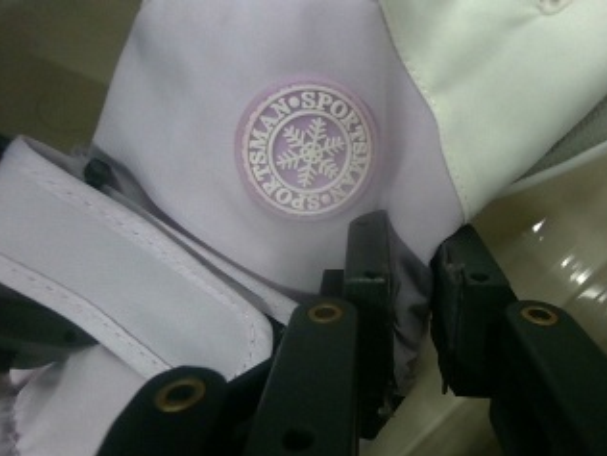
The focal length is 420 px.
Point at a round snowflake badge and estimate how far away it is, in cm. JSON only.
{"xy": [308, 147], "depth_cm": 9.1}
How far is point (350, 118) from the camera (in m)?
0.09
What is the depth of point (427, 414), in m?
0.14
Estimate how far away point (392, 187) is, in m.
0.09
